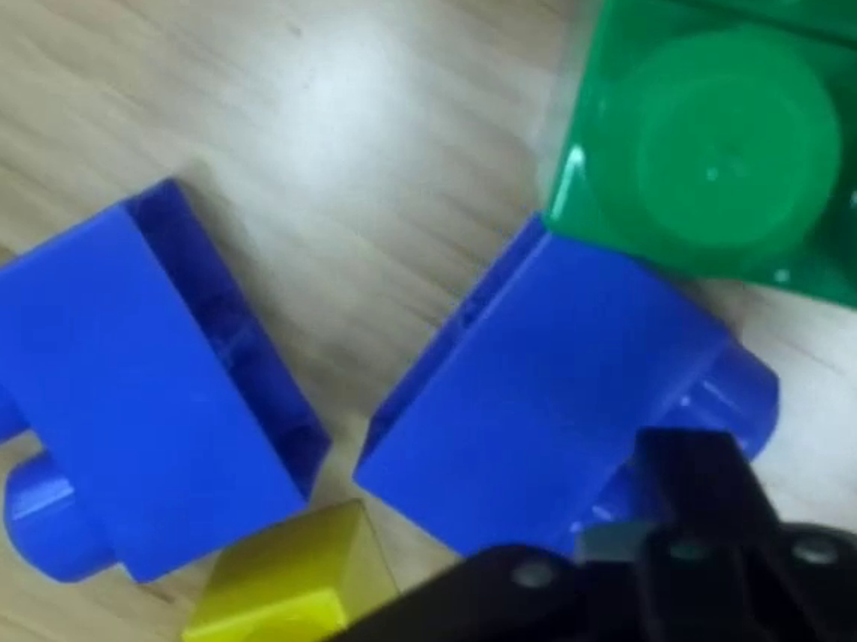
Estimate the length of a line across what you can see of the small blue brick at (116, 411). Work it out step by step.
Actual span ≈ 6.2 cm
Endpoints: (23, 256), (203, 555)
Apparent span = sqrt((203 - 23)^2 + (555 - 256)^2) = 349 px
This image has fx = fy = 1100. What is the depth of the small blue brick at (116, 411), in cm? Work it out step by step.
Distance from the camera = focal length * actual span / apparent span = 1100 * 6.2 / 349 = 19.5 cm
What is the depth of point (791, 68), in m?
0.112
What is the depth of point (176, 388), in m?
0.194
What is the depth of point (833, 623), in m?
0.112
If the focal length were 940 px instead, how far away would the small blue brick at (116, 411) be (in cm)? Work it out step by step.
Distance from the camera = focal length * actual span / apparent span = 940 * 6.2 / 349 = 16.7 cm
